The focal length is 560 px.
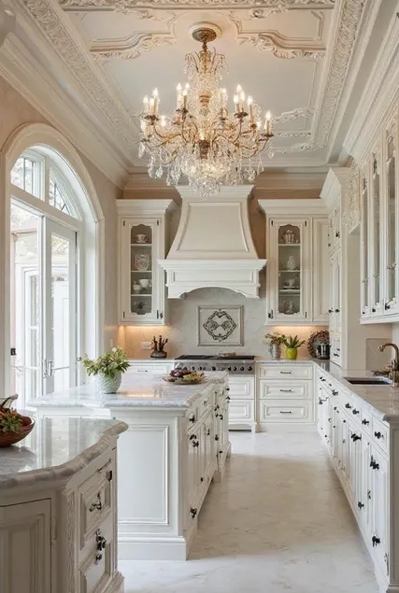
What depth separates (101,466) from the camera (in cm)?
229

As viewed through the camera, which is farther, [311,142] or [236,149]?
[311,142]

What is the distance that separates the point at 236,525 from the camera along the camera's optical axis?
12.4ft

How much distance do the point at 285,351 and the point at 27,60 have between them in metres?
4.79

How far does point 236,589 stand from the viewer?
9.42 feet

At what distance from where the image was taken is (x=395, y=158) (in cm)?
347

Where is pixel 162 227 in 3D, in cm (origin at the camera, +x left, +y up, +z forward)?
(48, 89, 725)

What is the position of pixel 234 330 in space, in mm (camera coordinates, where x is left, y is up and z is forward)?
(-464, -451, 7519)

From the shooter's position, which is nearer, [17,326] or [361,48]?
[361,48]

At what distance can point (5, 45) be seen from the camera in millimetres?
3591

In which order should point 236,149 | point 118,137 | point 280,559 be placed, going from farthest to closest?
point 118,137 > point 236,149 > point 280,559

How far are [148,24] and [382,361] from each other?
11.8ft

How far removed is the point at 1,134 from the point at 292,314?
445 centimetres

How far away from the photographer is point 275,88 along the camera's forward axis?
15.8ft

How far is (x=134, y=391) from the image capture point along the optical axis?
3.54m

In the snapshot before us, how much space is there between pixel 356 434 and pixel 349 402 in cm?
33

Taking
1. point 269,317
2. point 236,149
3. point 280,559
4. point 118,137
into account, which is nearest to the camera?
point 280,559

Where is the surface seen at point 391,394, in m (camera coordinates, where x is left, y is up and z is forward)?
(-1.16, -0.59, 3.37)

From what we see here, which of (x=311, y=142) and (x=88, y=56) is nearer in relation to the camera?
(x=88, y=56)

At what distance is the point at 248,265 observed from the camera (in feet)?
22.7

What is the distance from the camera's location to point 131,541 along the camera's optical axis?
10.6 ft

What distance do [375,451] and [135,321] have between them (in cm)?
458

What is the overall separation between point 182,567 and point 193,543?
331 mm
